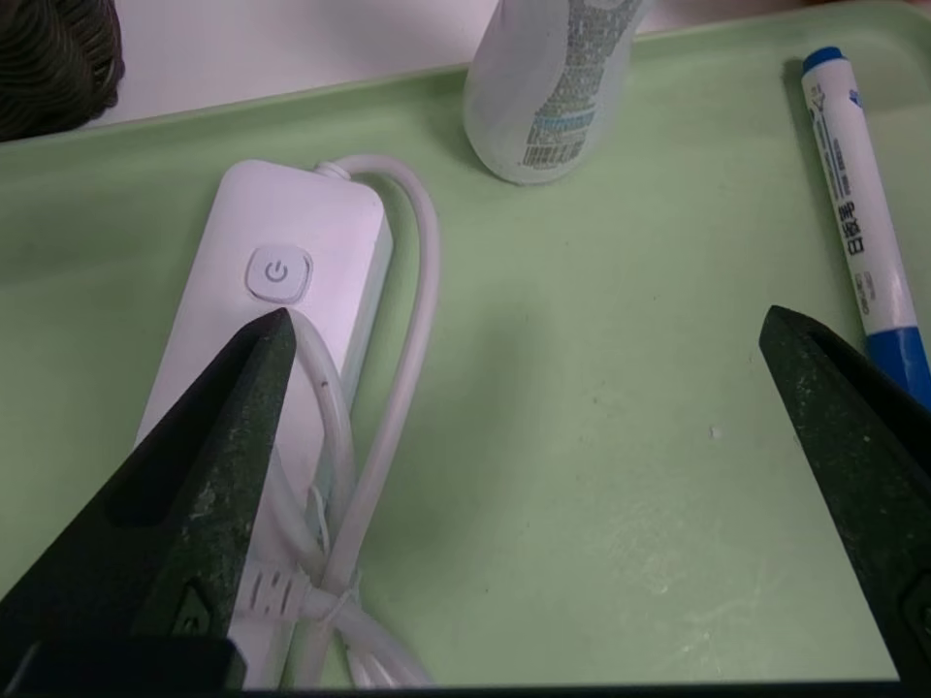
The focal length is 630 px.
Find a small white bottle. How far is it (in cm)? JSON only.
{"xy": [551, 88], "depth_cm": 16.3}
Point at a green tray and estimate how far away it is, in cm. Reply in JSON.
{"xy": [599, 505], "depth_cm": 20.1}
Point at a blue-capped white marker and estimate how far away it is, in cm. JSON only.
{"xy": [856, 213], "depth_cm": 21.3}
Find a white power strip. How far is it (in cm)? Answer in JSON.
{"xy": [289, 223], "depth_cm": 17.8}
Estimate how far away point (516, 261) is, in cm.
21.4
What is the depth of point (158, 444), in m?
0.09
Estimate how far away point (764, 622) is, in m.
0.20
